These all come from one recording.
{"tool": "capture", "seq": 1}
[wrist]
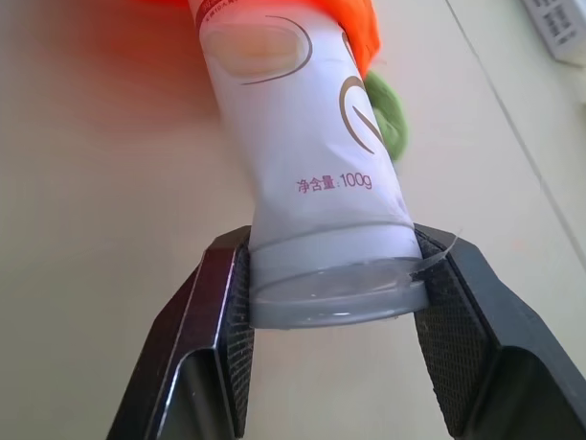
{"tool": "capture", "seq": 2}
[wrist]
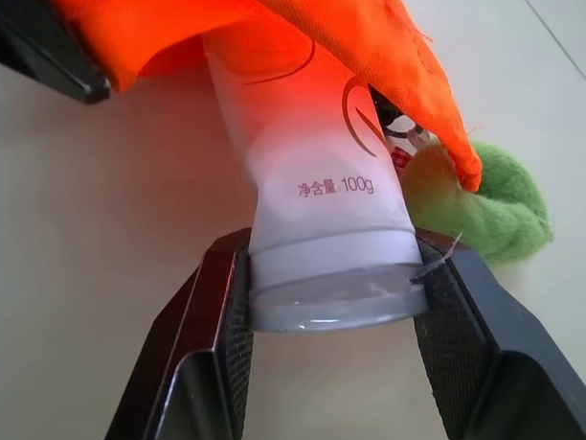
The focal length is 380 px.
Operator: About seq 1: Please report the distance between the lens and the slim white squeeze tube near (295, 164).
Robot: 8.6 centimeters
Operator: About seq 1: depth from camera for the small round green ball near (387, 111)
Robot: 17.4 centimeters
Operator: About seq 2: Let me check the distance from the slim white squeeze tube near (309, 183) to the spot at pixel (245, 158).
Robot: 1.9 centimeters
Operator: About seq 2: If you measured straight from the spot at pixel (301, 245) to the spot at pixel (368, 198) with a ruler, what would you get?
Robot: 1.8 centimeters
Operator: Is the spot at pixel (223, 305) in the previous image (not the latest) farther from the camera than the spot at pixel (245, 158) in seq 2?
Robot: no
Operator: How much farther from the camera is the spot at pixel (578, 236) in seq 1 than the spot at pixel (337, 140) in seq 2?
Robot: 16.2 centimeters
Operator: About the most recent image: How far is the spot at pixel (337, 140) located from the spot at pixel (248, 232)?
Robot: 3.0 centimeters
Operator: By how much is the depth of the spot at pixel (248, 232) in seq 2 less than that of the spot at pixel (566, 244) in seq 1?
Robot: 14.5 centimeters
